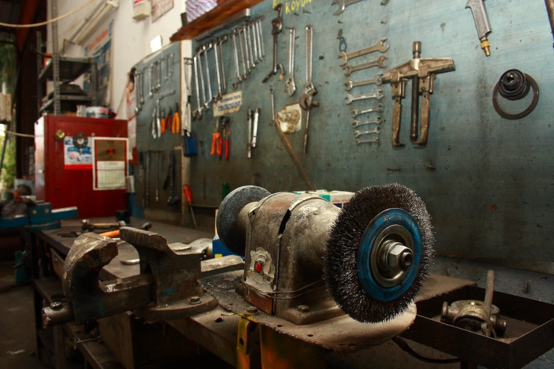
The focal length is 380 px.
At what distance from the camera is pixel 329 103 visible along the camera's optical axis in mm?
1659

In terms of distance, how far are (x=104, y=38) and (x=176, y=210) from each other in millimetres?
2639

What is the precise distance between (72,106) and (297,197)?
179 inches

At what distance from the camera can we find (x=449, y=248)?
1317 mm

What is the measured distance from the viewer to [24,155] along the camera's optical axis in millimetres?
6332

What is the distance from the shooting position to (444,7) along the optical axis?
4.22ft

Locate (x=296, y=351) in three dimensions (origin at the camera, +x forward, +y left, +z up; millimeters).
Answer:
(624, -32, -274)

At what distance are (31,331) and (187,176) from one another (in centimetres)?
147

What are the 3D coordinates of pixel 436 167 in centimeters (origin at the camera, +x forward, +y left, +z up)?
(132, -55, 6)

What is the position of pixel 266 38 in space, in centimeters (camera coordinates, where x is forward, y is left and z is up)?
(197, 6, 76)

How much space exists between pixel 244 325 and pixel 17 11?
7774 millimetres

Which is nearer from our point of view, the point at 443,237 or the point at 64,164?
the point at 443,237

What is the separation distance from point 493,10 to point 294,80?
88 centimetres

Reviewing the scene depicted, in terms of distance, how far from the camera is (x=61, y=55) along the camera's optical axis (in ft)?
12.3

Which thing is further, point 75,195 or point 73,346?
point 75,195

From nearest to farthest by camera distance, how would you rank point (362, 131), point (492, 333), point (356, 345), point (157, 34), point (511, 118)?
point (356, 345)
point (492, 333)
point (511, 118)
point (362, 131)
point (157, 34)

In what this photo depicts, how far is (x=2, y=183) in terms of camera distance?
670 cm

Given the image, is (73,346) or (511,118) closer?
(511,118)

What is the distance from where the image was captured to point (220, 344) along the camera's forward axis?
76 cm

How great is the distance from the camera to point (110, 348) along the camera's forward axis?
135 cm

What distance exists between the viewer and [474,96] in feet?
4.01

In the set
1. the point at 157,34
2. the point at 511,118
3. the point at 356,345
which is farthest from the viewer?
the point at 157,34

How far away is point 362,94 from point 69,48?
17.6 feet
